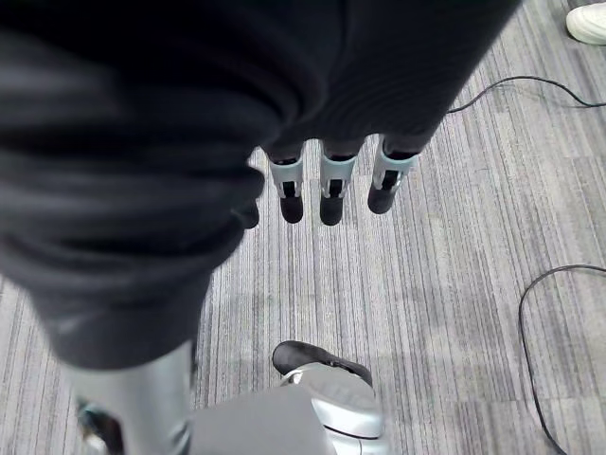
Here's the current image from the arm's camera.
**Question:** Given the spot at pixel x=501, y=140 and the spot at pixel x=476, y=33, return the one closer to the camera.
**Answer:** The spot at pixel x=476, y=33.

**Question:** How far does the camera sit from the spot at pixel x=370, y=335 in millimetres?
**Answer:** 599 mm.

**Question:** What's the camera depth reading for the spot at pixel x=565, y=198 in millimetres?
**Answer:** 651 mm.

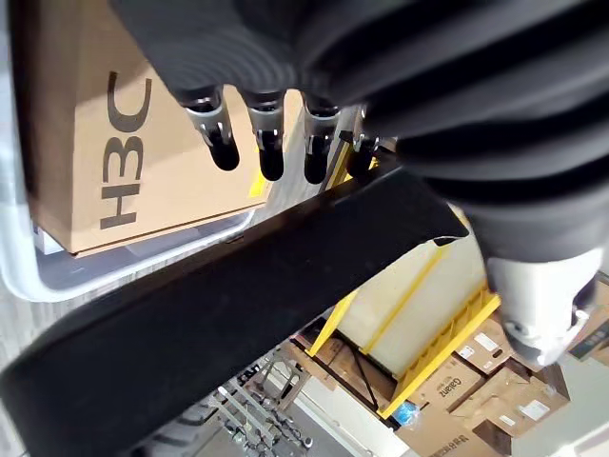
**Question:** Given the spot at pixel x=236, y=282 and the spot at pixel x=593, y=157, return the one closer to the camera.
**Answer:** The spot at pixel x=593, y=157.

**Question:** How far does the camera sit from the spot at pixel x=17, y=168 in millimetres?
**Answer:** 266 mm.

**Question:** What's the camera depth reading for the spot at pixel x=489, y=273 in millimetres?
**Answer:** 131 mm.

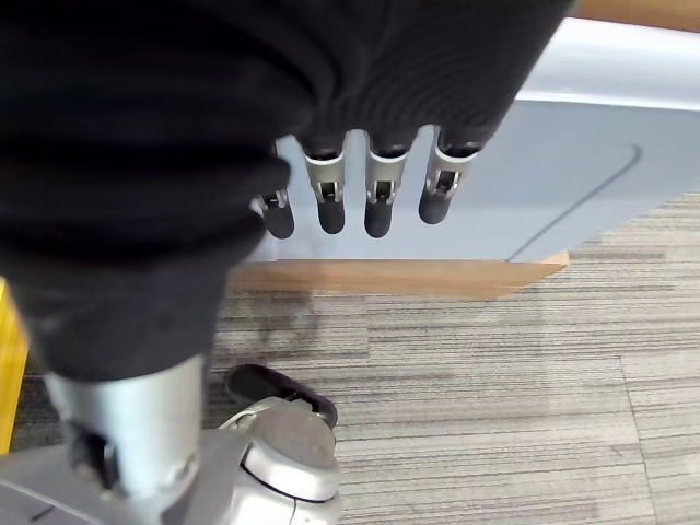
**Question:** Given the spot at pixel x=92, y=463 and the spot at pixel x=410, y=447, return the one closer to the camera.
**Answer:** The spot at pixel x=92, y=463.

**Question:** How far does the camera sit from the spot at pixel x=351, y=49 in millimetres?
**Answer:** 62 mm.

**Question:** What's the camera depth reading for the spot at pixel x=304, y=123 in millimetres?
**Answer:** 70 mm.

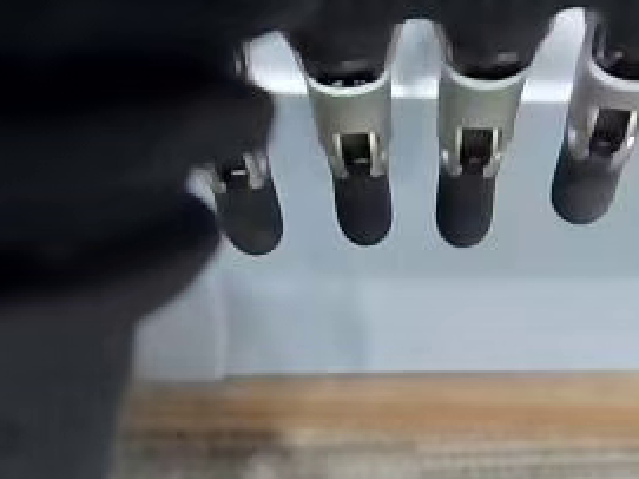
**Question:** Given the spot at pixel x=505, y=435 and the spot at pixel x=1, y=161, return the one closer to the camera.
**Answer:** The spot at pixel x=1, y=161.

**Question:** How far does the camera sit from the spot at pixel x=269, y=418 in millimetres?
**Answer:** 569 mm.

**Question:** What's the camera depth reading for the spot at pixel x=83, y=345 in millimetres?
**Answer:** 87 mm.

